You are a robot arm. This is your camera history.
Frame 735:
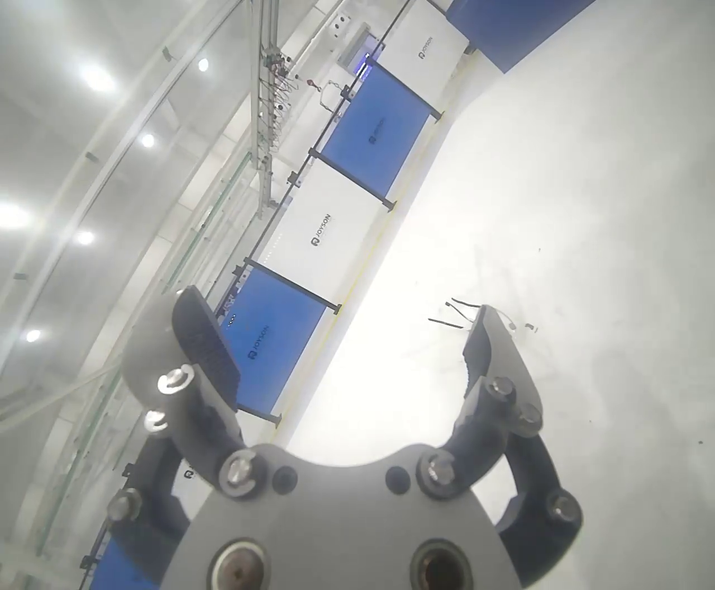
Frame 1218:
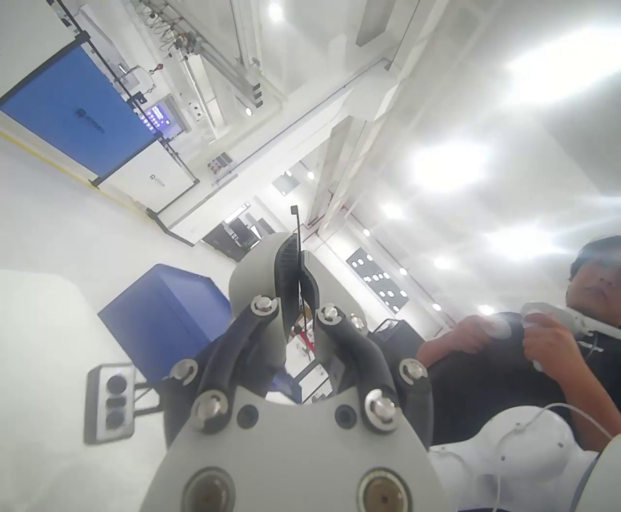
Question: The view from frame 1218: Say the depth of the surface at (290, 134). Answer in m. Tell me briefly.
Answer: Depth: 4.85m.

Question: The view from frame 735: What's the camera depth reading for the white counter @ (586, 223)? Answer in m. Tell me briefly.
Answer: Looks like 0.21m.

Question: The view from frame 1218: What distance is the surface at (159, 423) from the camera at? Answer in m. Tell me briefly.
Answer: Estimated at 0.46m.

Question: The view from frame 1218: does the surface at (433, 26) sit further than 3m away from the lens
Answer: yes

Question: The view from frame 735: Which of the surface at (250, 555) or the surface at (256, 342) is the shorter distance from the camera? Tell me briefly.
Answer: The surface at (250, 555), by the look of it.

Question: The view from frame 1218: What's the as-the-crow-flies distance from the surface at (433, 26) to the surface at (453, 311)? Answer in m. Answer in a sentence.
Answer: The distance is about 8.94m.

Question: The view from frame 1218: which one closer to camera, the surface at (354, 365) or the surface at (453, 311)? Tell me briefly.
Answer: The surface at (354, 365), by the look of it.

